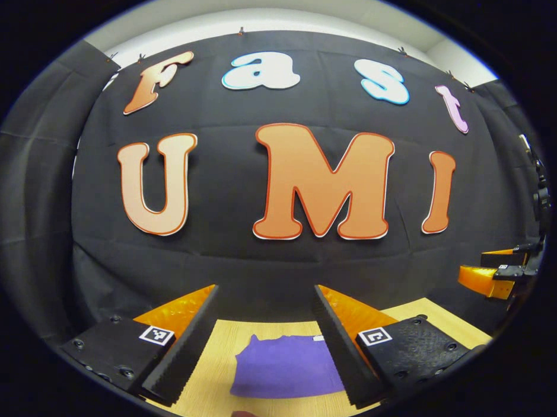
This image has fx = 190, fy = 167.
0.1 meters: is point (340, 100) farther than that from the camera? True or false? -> True.
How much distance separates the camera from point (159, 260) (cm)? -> The depth is 33.7 centimeters.
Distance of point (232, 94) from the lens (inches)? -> Close to 11.2 inches.
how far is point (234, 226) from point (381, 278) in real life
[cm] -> About 32.1 centimeters.
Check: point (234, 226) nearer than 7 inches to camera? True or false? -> False.
